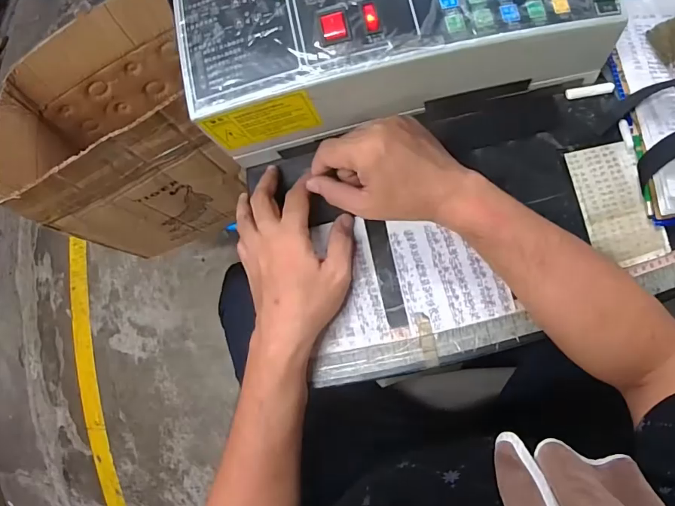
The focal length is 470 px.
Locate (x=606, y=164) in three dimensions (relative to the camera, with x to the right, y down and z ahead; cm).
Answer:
(27.6, -8.6, 41.3)

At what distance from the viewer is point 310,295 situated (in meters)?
0.401

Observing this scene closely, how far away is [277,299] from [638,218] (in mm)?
358

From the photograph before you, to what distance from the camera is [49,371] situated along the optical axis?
1340 mm

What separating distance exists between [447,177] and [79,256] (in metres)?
1.373

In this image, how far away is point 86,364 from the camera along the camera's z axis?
1.299 metres

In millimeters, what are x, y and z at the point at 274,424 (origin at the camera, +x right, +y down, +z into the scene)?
(-60, 155, 398)

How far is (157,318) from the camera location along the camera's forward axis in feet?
4.174

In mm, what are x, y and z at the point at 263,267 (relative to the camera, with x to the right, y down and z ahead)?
(-68, 14, 422)

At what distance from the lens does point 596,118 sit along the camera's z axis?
420 mm

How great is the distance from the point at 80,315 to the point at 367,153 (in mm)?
1321

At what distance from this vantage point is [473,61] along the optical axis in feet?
1.293

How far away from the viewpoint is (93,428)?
126.0 cm

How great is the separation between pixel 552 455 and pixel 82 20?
0.815 meters

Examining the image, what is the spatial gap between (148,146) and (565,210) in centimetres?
51.1

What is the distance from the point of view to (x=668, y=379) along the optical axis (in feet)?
0.953

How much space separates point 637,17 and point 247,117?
1.505 feet

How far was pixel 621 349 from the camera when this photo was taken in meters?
0.322
